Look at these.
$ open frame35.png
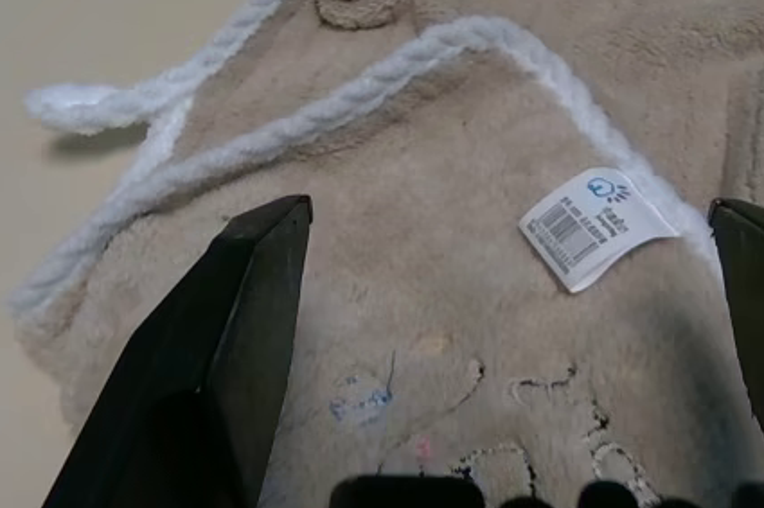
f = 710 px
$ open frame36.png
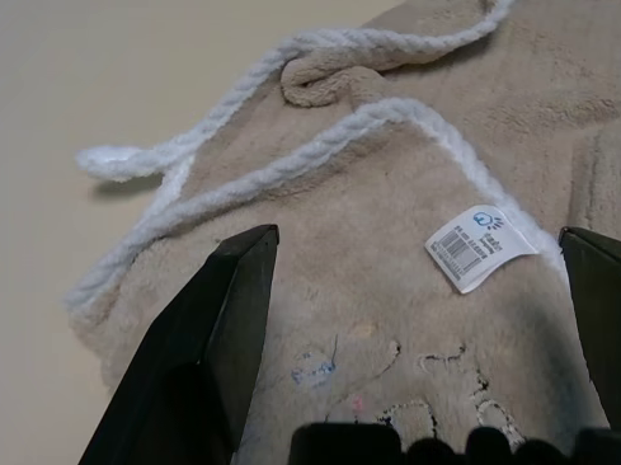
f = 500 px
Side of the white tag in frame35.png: right.
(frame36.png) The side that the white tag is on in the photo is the right.
